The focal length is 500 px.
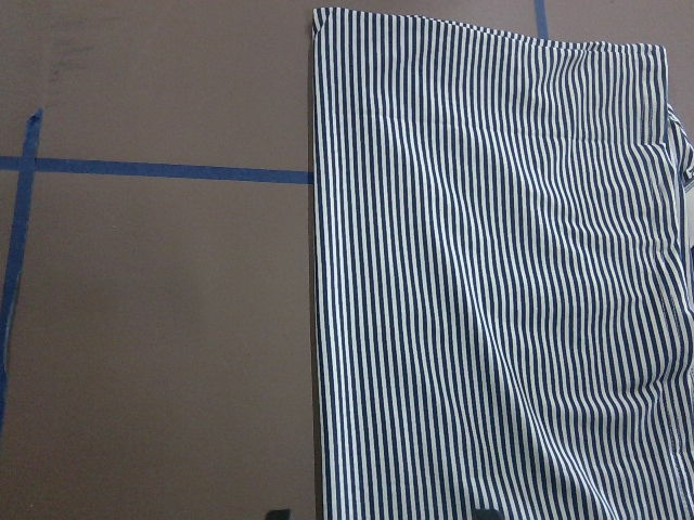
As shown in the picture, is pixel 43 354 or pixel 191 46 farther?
pixel 191 46

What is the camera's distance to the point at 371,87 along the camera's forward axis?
40.1cm

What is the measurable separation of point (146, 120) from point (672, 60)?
0.46m

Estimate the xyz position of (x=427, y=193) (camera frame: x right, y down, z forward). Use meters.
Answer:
(0.062, -0.054, 0.389)

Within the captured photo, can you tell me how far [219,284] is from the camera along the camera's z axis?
354 mm

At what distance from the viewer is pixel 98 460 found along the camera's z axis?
32.0 cm

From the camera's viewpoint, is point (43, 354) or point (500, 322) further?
point (500, 322)

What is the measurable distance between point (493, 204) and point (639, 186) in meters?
0.13

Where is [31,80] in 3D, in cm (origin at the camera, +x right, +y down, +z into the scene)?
(-22.8, -13.2, 36.3)

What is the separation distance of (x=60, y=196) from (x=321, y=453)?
25.3 cm

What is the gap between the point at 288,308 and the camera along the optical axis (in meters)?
0.36

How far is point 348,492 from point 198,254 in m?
0.19

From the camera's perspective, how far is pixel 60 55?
1.215 feet

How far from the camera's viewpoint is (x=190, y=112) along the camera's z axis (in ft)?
1.24

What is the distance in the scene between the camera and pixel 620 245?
1.327 feet

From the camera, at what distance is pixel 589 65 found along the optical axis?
17.14 inches

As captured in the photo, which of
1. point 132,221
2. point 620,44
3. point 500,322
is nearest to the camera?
point 132,221

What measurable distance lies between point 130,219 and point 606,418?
0.37 m

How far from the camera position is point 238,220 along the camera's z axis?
366mm

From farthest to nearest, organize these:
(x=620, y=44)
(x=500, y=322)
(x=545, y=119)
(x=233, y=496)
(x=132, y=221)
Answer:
(x=620, y=44) → (x=545, y=119) → (x=500, y=322) → (x=132, y=221) → (x=233, y=496)

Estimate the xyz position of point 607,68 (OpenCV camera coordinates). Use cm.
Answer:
(22.6, -16.9, 43.7)

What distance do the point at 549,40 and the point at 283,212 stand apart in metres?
0.28
